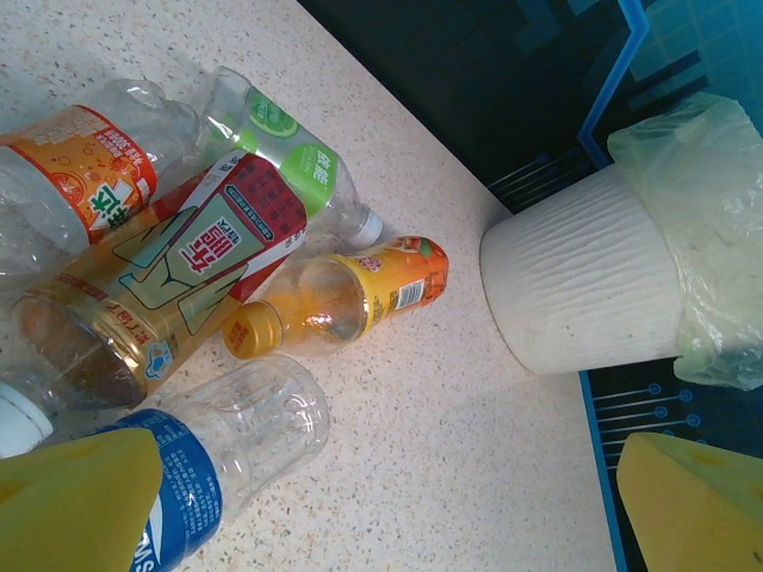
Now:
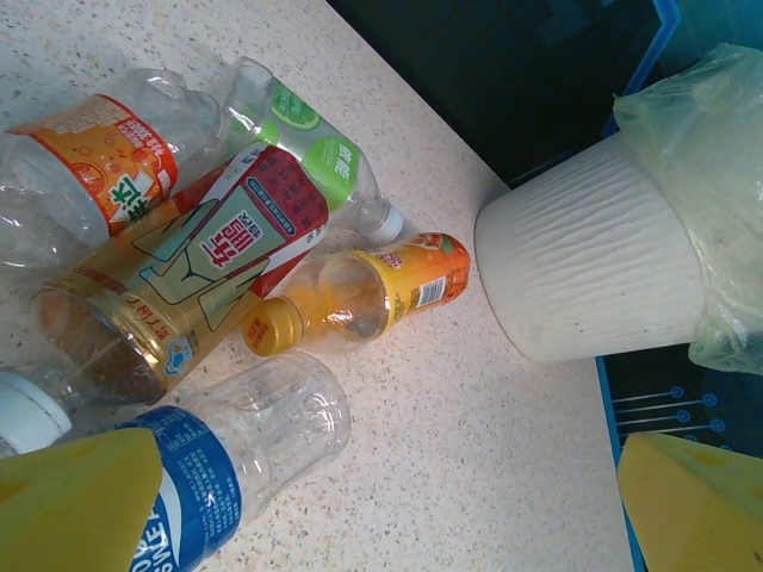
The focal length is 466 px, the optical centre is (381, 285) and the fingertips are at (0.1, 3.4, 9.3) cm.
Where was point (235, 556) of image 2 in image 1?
[218, 555]
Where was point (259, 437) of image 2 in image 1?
[239, 438]
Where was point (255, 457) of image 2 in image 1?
[236, 457]
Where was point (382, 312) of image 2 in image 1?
[360, 315]
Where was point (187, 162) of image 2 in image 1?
[166, 171]
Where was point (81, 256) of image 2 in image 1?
[61, 264]
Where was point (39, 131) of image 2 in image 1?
[19, 142]
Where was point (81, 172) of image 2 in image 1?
[61, 181]
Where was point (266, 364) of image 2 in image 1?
[246, 366]
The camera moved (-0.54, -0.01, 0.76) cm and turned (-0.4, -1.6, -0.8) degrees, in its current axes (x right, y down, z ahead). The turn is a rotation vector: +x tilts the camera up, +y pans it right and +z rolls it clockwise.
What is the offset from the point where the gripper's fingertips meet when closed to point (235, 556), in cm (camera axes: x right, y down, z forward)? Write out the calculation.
Same point in image 1: (218, 555)
Lens distortion: small, but there's too little parallax to triangulate reliably
Depth ≈ 23.2 cm
Right of the camera ≈ -7.4 cm
Down from the camera ≈ 13.7 cm
Offset = (right, down, depth) - fingertips = (-7.4, 13.7, 23.2) - (0.1, 3.4, 9.3) = (-7.5, 10.3, 13.9) cm
Between the fingers? no
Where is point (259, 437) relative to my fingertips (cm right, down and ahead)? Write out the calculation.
Same point in image 1: (239, 438)
Lens distortion: small
With the camera's turn undone = (239, 438) rotated by (0.4, 1.6, 0.8) degrees = (251, 431)
Shift in x = 251 - 259 = -8 px, too small to triangulate
Depth ≈ 19.5 cm
Right of the camera = (x - centre x) * depth / focal length = (259 - 381) * 19.5 / 466 = -5.1 cm
Down from the camera = (y - centre y) * depth / focal length = (437 - 285) * 19.5 / 466 = 6.4 cm
Offset = (right, down, depth) - fingertips = (-5.1, 6.4, 19.5) - (0.1, 3.4, 9.3) = (-5.2, 3.0, 10.2) cm
Between the fingers? no
